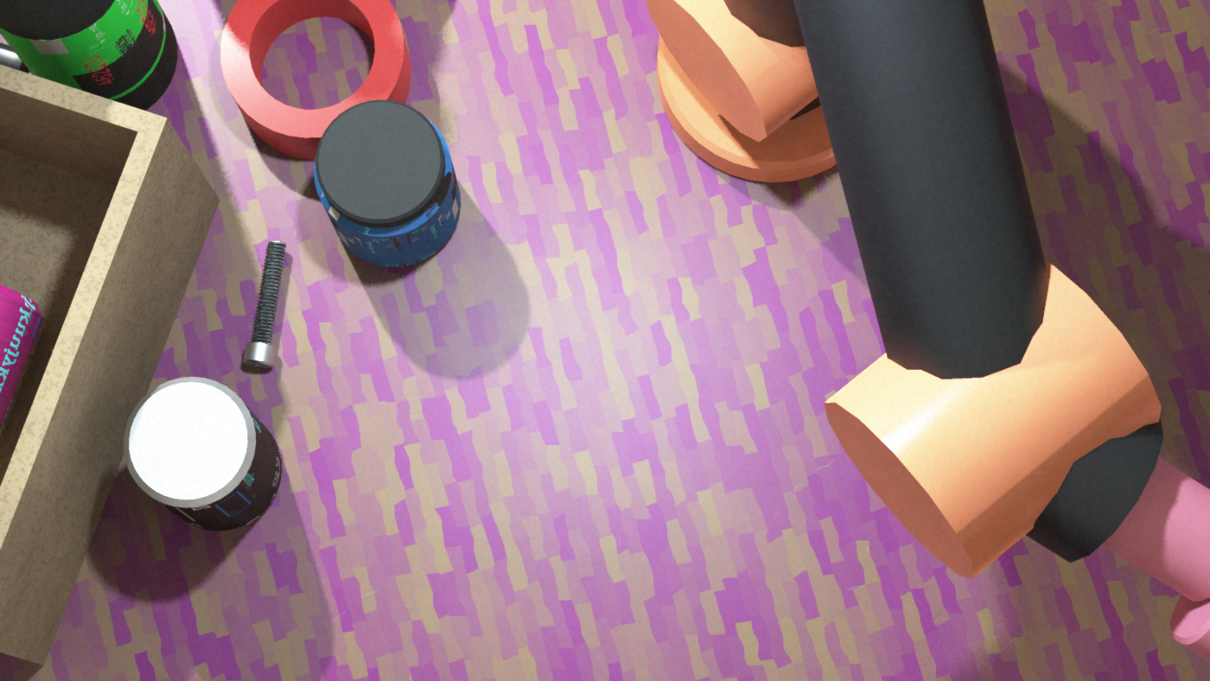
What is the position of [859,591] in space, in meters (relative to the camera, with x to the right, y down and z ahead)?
(0.151, 0.149, 1.402)

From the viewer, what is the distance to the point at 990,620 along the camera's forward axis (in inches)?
55.04

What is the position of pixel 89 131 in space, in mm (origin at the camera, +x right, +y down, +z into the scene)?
(-290, -117, 1330)

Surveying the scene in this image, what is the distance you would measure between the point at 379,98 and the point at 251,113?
0.077 metres

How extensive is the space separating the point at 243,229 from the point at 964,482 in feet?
1.815

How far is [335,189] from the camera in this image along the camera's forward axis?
1.353m

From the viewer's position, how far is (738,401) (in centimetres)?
142.7

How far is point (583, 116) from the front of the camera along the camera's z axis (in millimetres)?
1465

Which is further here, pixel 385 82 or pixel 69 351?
pixel 385 82

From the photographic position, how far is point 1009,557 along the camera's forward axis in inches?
55.34

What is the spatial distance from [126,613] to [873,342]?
476 millimetres

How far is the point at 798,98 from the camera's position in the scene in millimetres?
1319

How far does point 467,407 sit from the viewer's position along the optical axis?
142.8 centimetres

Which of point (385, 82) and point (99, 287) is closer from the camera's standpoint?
point (99, 287)

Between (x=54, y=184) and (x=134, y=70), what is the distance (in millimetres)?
100

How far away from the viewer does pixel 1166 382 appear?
1427mm

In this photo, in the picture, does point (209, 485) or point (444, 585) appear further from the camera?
point (444, 585)
